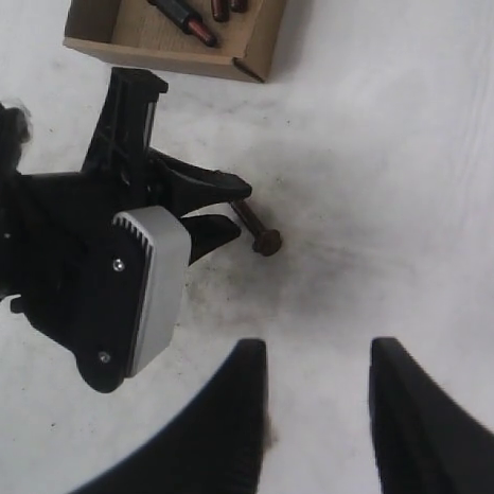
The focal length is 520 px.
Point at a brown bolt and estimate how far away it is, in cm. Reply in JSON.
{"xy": [267, 244], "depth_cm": 33.6}
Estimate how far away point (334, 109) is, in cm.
34.2
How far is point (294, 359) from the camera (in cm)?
33.5
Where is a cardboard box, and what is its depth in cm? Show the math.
Pixel: (123, 32)
Opposite edges: (65, 41), (275, 41)
Size in pixels = 275 - 65 = 210 px
True size ≈ 15.5 cm
Depth = focal length · true size / size in pixels = 520 · 15.5 / 210 = 38.4 cm
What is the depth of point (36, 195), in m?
0.208
